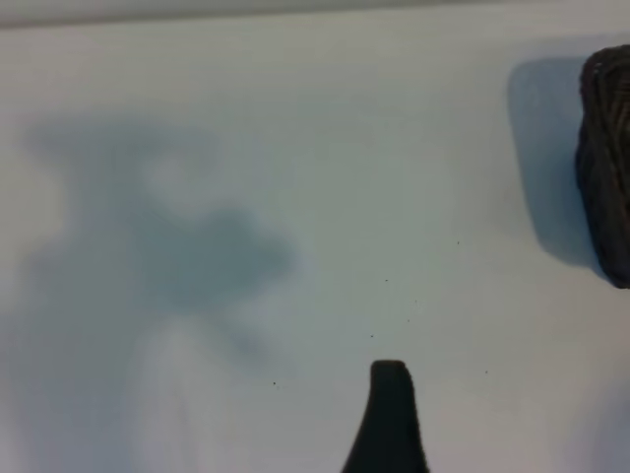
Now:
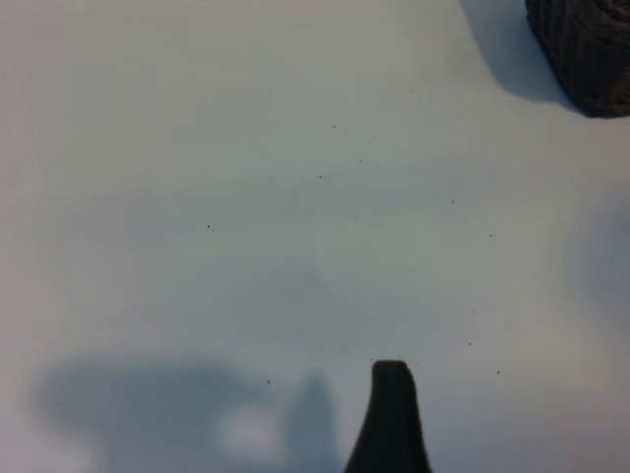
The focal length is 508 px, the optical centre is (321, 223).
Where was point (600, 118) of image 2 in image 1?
[626, 289]
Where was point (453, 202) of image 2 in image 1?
[480, 381]
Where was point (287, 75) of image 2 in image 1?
[338, 216]
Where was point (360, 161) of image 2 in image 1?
[401, 327]
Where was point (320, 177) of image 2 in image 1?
[363, 345]
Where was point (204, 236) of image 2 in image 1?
[260, 406]
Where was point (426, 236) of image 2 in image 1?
[453, 417]
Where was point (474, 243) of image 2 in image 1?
[494, 428]
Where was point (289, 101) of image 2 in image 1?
[339, 251]
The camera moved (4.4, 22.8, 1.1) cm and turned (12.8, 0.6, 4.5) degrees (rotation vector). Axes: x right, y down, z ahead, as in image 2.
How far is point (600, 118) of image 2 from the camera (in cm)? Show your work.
In image 1: (626, 289)
Lens distortion: small
With the camera's turn undone = (626, 289) rotated by (-12.8, -0.6, -4.5) degrees = (643, 383)
Disparity in y = 383 - 118 = 265 px
Pixels from centre = 383 - 223 = 160 px
Depth = (focal length × move down - pixels from centre × move ahead) / disparity = (508 × 22.8 - 160 × 1.1) / 265 = (11582.4 - 176) / 265 = 11406.4 / 265 = 43.0 cm
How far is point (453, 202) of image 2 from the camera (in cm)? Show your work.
In image 1: (480, 381)
Lens distortion: small
With the camera's turn undone = (480, 381) rotated by (-12.8, -0.6, -4.5) degrees = (507, 501)
Disparity in y = 501 - 202 = 299 px
Pixels from centre = 501 - 223 = 278 px
Depth = (focal length × move down - pixels from centre × move ahead) / disparity = (508 × 22.8 - 278 × 1.1) / 299 = (11582.4 - 305.8) / 299 = 11276.6 / 299 = 37.7 cm
